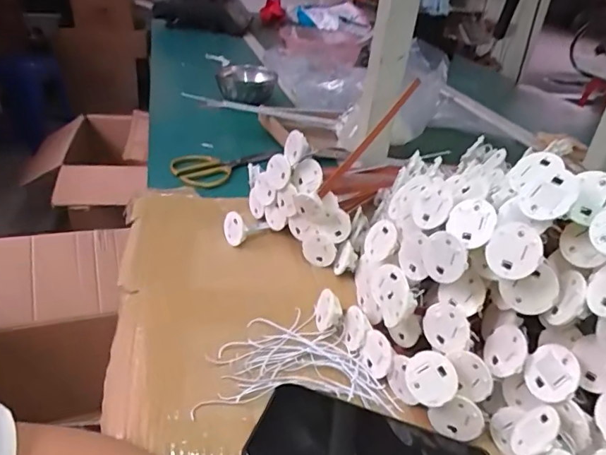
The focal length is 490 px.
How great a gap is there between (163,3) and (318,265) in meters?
1.441

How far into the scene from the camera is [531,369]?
354 millimetres

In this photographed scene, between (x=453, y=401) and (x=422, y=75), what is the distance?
515mm

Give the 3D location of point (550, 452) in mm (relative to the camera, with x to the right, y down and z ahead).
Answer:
(157, 142, 313)

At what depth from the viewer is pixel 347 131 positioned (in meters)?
0.755

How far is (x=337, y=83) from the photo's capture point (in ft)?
3.259

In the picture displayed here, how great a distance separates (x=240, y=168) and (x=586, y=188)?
505 mm

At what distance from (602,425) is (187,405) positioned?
29.0cm

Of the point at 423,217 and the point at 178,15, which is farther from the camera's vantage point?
the point at 178,15

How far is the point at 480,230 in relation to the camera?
1.212 feet

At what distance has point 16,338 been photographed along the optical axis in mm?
1063

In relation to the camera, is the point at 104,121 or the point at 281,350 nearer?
the point at 281,350

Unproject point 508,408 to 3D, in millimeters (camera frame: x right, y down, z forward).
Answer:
(153, 134, 367)

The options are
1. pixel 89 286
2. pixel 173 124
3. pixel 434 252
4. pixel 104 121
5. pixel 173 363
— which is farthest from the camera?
pixel 104 121

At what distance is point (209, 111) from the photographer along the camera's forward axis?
0.855 metres

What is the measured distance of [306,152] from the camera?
0.545m

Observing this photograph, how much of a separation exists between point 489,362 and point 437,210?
12.5cm

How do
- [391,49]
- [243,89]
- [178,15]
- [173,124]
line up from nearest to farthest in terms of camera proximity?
[391,49] → [173,124] → [243,89] → [178,15]

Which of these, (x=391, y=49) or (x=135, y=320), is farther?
(x=391, y=49)

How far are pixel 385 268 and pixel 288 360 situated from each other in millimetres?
116

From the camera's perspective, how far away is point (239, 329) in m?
0.456

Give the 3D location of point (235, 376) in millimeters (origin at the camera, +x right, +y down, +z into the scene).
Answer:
(-56, 124, 404)

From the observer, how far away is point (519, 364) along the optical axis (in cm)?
35.7
